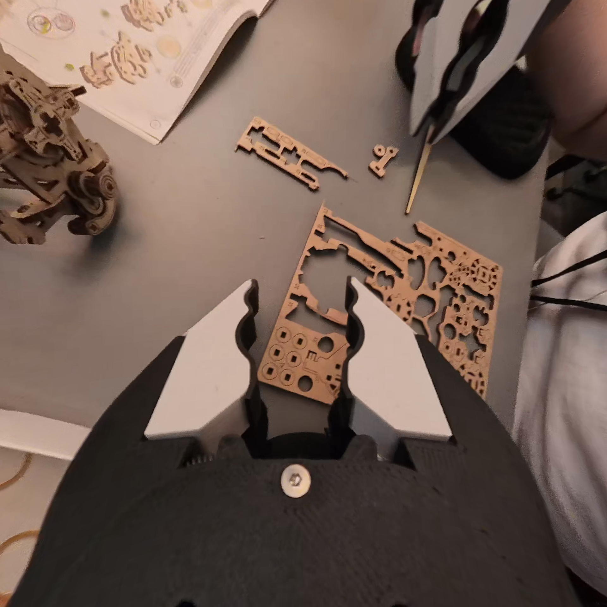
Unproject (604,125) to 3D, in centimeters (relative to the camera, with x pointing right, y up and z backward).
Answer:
(34.0, 20.1, -28.7)

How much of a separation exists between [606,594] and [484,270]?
0.833 feet

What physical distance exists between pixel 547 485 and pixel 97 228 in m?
0.359

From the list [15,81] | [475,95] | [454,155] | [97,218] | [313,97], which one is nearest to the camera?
[15,81]

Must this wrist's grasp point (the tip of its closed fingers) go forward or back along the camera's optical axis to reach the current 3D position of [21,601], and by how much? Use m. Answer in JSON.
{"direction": "back", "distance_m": 0.113}

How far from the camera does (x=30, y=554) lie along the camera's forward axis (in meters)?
0.118

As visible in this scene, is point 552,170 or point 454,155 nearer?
point 454,155

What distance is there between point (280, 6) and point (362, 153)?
146mm

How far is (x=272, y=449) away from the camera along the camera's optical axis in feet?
0.497

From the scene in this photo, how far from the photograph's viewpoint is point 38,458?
12.4 centimetres

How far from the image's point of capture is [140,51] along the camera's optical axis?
6.62 inches

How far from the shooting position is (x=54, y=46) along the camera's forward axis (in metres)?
0.157

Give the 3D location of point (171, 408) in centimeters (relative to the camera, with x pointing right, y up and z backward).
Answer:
(-3.5, -2.8, -6.8)

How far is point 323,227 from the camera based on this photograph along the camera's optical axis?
0.618ft

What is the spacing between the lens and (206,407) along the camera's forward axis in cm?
6.8

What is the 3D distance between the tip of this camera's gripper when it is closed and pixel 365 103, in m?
0.190

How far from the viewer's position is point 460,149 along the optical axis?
0.833 feet

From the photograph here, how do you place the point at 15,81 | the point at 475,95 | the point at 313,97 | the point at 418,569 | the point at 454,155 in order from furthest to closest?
the point at 454,155, the point at 313,97, the point at 475,95, the point at 15,81, the point at 418,569

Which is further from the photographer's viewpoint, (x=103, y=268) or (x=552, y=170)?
(x=552, y=170)

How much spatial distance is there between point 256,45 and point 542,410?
379mm

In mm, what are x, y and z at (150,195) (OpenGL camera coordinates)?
(-98, 69, -162)

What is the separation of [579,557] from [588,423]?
10.2cm

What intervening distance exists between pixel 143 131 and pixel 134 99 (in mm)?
22

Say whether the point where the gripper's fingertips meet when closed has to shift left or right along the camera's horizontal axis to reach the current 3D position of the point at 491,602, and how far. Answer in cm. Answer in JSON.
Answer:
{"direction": "right", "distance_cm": 2.8}

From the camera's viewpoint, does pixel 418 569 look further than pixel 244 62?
No

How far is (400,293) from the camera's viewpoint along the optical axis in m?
0.199

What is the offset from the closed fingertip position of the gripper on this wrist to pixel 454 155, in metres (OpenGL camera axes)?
(0.148, 0.131, -0.097)
